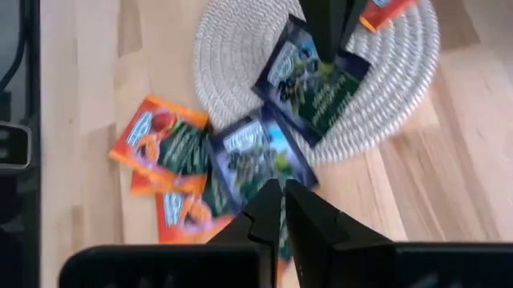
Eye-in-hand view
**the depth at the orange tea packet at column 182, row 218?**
About 20.6 cm.

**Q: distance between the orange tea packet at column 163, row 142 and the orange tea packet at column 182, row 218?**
About 6.5 cm.

